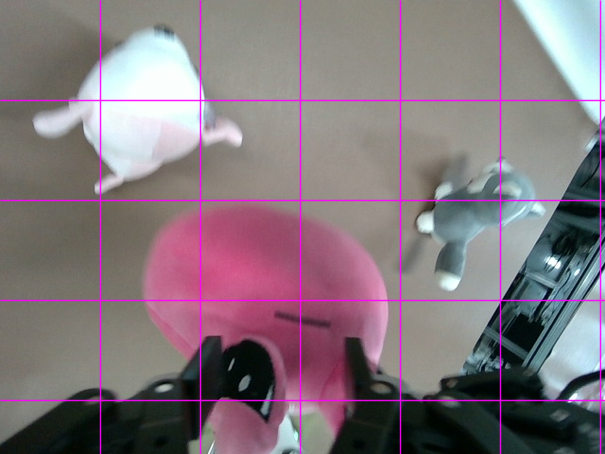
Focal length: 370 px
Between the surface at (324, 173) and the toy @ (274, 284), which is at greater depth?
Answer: surface at (324, 173)
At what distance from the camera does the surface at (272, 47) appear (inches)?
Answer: 19.1
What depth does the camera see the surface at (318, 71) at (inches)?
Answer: 20.9
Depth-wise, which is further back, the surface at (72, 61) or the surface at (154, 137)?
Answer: surface at (72, 61)
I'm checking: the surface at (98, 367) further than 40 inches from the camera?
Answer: Nope
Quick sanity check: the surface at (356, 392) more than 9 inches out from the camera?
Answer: Nope
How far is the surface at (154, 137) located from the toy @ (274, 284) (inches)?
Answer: 7.6
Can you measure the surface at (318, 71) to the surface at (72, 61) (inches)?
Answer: 12.1
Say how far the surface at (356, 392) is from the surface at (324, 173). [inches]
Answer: 19.8
